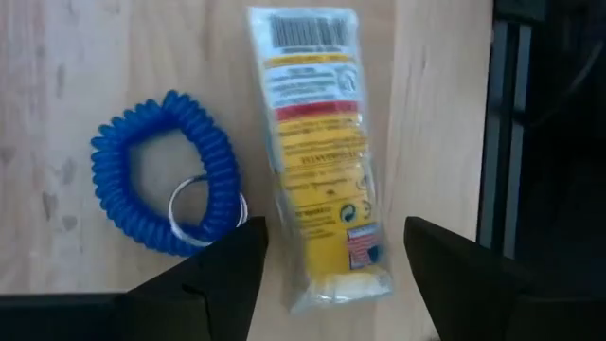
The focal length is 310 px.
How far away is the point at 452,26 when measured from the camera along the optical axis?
0.409 ft

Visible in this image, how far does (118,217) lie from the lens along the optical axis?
95mm

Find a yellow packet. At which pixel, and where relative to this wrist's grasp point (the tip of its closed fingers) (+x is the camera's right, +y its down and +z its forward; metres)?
[320, 152], offset (-0.005, -0.026, -0.016)

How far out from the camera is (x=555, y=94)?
4.99 inches

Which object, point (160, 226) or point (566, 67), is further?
point (566, 67)

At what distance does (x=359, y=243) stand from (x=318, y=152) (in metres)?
0.032

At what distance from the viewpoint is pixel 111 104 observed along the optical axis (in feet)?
0.330

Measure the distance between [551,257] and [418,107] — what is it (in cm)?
9.5

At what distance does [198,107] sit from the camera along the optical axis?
0.101 metres

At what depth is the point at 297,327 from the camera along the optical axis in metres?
0.116

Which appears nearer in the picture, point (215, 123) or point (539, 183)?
point (215, 123)

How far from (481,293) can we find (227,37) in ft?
0.352

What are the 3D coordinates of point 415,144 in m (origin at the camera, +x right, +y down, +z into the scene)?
(0.044, -0.012, 0.123)

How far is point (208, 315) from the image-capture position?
6.1cm

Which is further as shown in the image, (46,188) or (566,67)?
(566,67)

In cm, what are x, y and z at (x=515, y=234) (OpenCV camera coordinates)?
(9.3, 2.7, 13.4)

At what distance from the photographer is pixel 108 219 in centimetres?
10.1

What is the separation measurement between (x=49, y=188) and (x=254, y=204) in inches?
2.58
